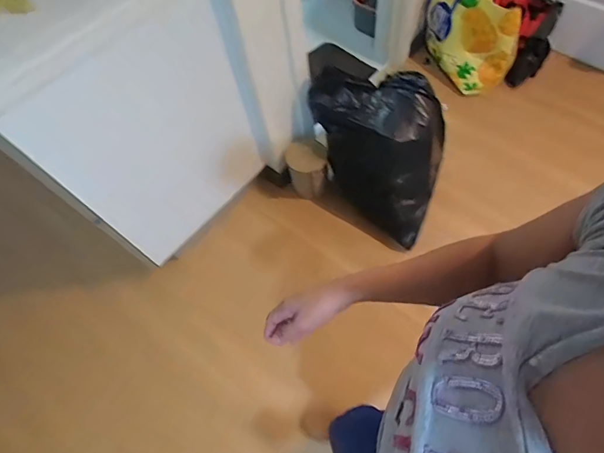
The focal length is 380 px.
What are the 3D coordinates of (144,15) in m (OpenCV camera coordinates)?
(-0.339, -0.459, 0.857)

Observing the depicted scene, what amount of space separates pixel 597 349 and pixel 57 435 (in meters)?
1.441

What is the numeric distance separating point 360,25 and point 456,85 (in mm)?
695

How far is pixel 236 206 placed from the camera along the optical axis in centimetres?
144.0

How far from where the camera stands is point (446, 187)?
146.0 cm

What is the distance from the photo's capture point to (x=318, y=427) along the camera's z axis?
1.091 meters

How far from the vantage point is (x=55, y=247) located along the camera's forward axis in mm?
1444

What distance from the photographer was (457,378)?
0.834ft

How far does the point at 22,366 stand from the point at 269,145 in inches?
42.48

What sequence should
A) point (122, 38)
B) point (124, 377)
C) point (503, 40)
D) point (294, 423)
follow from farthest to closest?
point (503, 40), point (124, 377), point (294, 423), point (122, 38)

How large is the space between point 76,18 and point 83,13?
0.060 feet

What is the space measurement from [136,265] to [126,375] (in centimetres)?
38.9

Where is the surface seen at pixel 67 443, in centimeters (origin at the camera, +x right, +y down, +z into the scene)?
(-67.9, 63.4, 117.3)

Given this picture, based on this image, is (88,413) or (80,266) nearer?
(88,413)

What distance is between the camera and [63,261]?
142.8 centimetres

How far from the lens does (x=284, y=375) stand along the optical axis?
3.854ft

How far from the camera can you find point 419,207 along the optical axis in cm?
129.9

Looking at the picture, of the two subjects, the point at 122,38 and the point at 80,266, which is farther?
the point at 80,266

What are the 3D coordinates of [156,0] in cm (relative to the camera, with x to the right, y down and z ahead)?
(-31.0, -48.7, 84.5)

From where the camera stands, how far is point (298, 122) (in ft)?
4.443

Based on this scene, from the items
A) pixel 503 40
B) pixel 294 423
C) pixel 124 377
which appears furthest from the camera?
pixel 503 40

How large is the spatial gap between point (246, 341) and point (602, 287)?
1158mm

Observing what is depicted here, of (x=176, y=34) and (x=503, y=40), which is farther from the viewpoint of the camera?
(x=503, y=40)
